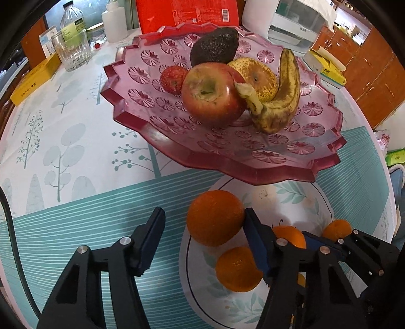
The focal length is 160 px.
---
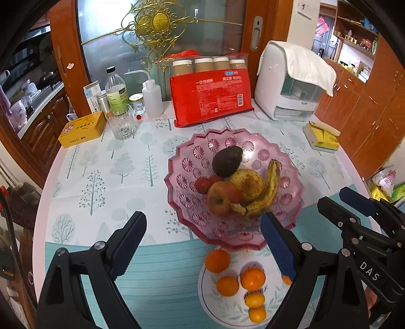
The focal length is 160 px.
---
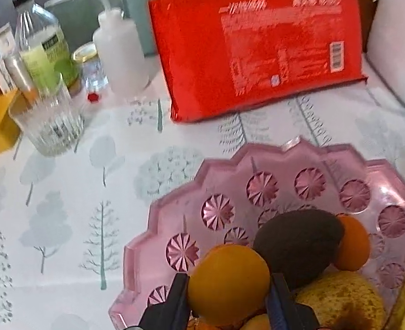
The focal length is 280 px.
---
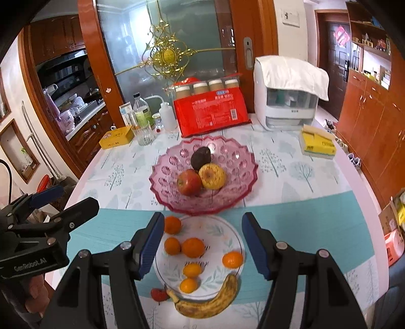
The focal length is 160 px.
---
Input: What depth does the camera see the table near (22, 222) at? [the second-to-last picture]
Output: ~11.2 inches
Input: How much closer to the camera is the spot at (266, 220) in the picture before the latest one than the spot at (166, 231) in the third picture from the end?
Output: 2.0 inches
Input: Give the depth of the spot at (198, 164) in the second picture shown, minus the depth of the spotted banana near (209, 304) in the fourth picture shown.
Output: 5.5 inches
